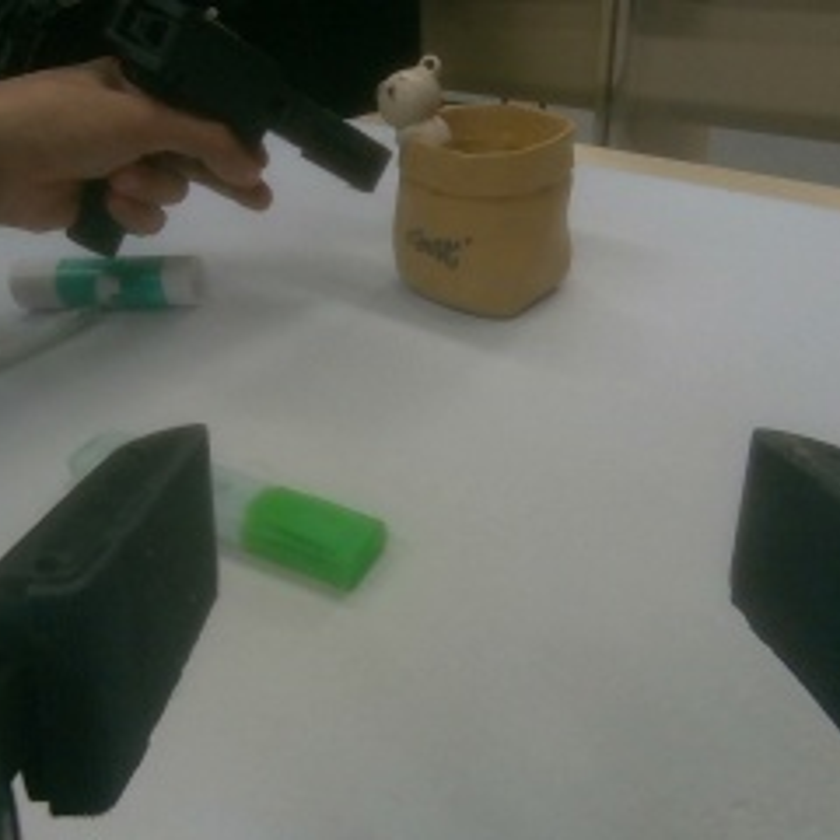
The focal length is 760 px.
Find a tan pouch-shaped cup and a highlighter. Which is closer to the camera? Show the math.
Tan pouch-shaped cup: pixel (484, 183), depth: about 31.4 cm
Highlighter: pixel (78, 281), depth: about 37.5 cm
Depths: 31.4 < 37.5
Closer: tan pouch-shaped cup
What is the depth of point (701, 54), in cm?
150.8
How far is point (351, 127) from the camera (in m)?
0.351
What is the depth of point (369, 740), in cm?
19.0
